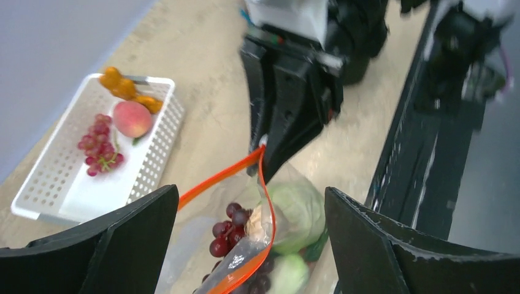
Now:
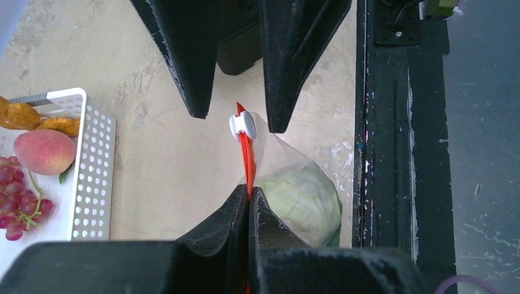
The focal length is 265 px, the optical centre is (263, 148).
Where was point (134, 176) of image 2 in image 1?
[186, 156]
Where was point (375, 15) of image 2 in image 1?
[421, 82]
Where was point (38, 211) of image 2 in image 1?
[113, 160]
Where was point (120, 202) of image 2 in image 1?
[170, 173]
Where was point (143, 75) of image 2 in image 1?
[216, 80]
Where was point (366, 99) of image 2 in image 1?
[392, 151]
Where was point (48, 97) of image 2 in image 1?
[147, 80]
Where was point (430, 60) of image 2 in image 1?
[460, 133]
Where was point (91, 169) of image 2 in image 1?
[159, 141]
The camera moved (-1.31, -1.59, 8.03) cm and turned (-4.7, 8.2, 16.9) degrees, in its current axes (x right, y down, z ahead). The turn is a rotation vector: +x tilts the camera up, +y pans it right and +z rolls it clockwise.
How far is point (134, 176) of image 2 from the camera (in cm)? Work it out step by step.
In image 1: (186, 156)
Lens distortion: small
Without the rotation = (186, 156) rotated by (4.7, -8.2, -16.9) degrees = (146, 163)
Disparity in y = 163 - 176 = -13 px
Pixels from centre = 163 - 148 = 15 px
Depth = (focal length * move down - pixels from centre * move ahead) / disparity = (265 * (-1.59) - 15 * 8.03) / (-13) = (-421.35 - 120.45) / (-13) = -541.8 / (-13) = 41.7 cm
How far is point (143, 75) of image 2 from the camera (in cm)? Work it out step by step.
In image 1: (216, 80)
Lens distortion: small
Without the rotation = (216, 80) rotated by (4.7, -8.2, -16.9) degrees = (152, 77)
Disparity in x = 152 - 143 = 9 px, too small to triangulate
Depth ≈ 48.0 cm
